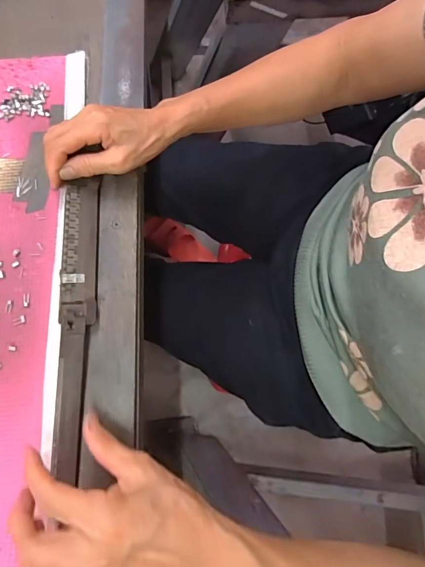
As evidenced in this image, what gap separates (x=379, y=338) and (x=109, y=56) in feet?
1.27

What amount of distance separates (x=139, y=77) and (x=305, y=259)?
0.28 m

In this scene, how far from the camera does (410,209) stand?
11.79 inches

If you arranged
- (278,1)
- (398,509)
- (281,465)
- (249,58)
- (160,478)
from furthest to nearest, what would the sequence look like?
(281,465) > (398,509) > (249,58) > (278,1) > (160,478)

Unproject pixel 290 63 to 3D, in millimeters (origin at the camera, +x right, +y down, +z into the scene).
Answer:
(78, -221, 372)

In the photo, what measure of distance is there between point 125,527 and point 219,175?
41.4cm

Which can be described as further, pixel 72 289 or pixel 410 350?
pixel 72 289

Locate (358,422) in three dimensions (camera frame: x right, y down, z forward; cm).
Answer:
(13.9, 12.7, 47.4)

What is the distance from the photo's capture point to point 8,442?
0.35m

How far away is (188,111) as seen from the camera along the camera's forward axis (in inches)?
14.08

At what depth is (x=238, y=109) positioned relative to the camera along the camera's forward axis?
1.241 ft

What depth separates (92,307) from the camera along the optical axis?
0.36 meters

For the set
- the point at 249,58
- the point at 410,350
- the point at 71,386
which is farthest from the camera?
the point at 249,58

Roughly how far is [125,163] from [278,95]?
0.17 m

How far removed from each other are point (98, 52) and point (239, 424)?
0.89 meters

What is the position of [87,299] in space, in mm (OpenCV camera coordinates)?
(-117, 11, 363)

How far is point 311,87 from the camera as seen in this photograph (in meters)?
0.38

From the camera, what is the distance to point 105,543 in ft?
0.96

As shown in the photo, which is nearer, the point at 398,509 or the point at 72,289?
the point at 72,289

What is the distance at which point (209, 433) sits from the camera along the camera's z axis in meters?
1.07

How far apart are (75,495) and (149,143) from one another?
0.28 m

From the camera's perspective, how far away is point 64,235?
0.36 meters
